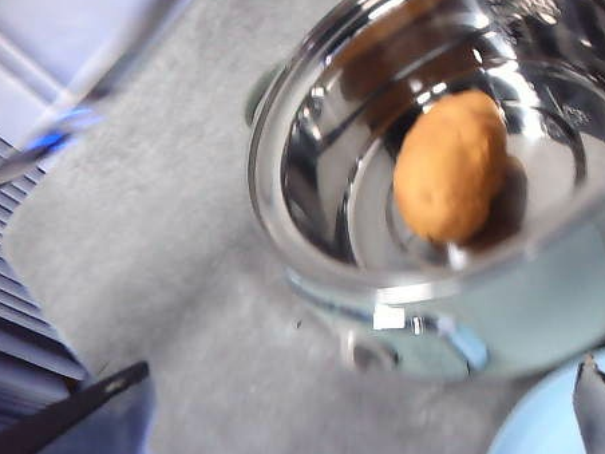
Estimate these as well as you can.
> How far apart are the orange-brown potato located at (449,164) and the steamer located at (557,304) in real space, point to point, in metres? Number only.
0.103
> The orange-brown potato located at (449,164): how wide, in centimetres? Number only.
6.6
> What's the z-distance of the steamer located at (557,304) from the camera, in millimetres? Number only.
292
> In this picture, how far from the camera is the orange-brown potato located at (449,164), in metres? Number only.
0.344
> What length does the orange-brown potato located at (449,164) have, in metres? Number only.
0.093
